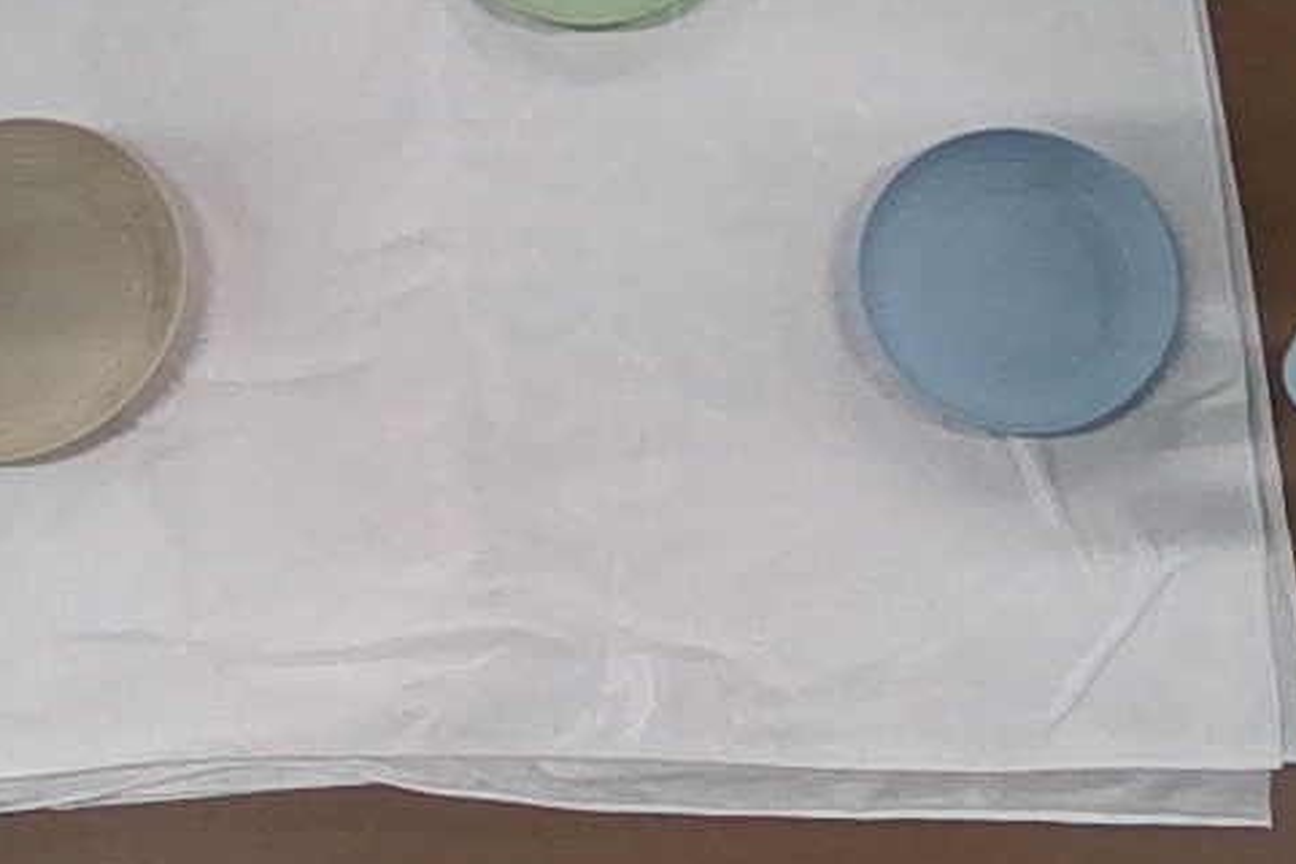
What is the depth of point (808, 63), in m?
1.172
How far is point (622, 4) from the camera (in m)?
1.185
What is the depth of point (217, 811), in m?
1.017
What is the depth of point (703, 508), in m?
1.069
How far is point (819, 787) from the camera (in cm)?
101.3
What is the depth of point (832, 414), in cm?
108.6
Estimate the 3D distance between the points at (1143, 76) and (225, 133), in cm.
60.0
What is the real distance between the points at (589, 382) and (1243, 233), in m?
0.423
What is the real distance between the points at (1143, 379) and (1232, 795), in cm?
24.1
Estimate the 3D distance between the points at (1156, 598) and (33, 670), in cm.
65.8
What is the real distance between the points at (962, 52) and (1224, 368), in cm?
26.3
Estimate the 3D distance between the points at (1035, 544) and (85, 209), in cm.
62.7
